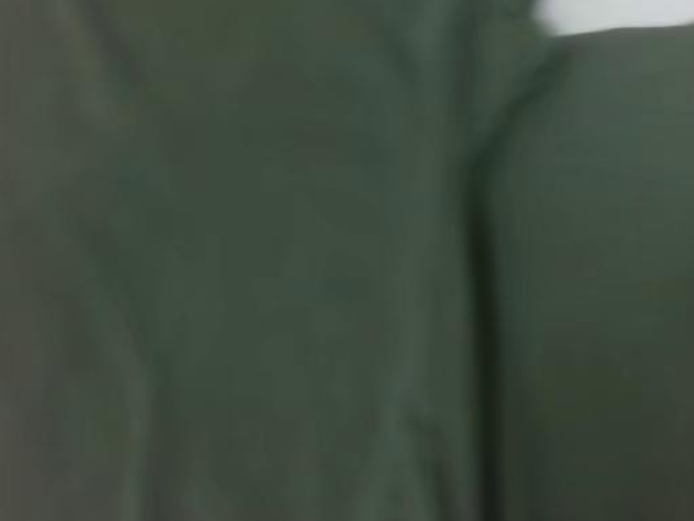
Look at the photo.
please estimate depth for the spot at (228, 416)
0.31 metres
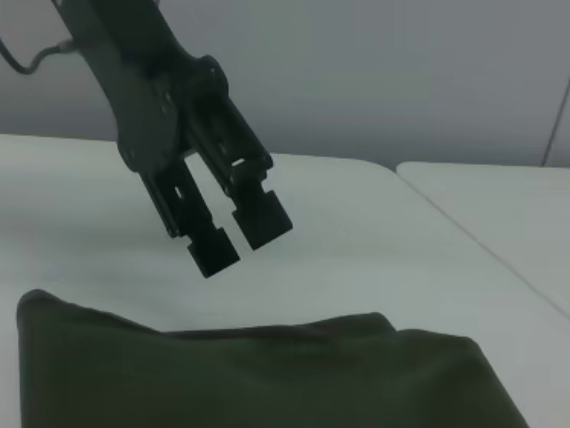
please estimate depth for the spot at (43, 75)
0.76 metres
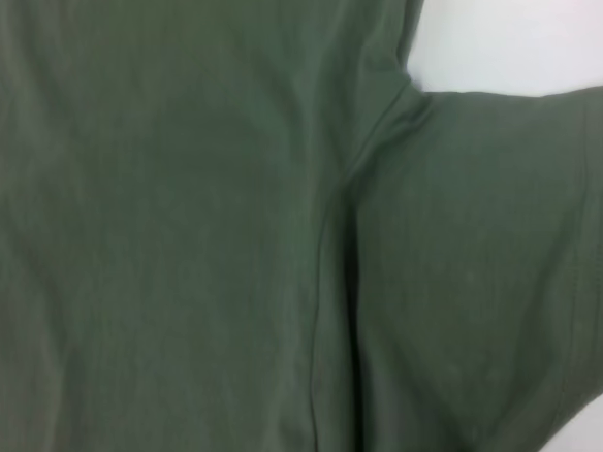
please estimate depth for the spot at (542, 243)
0.21 metres
